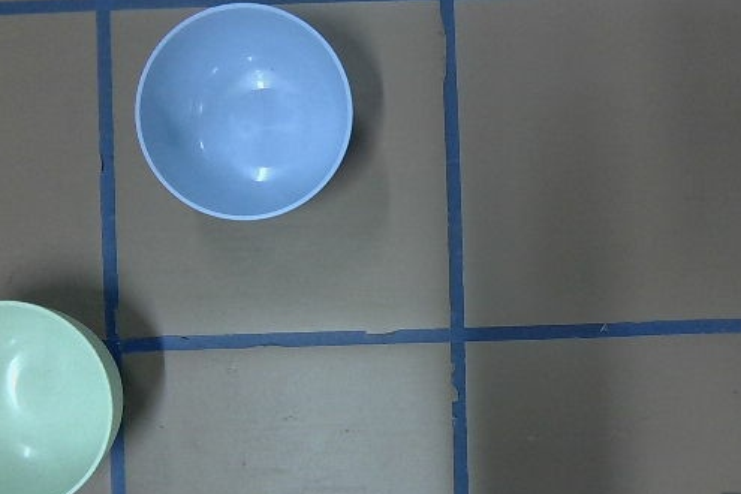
Could you tell me the width of the blue bowl at pixel <243, 108>? A rough figure will do.

0.14 meters.

How far does the camera sit from the blue bowl at pixel <243, 108>? A rough figure will do.

0.48 meters.

For this image, determine the depth of the green bowl at pixel <23, 409>. A rough figure will do.

0.48 meters.

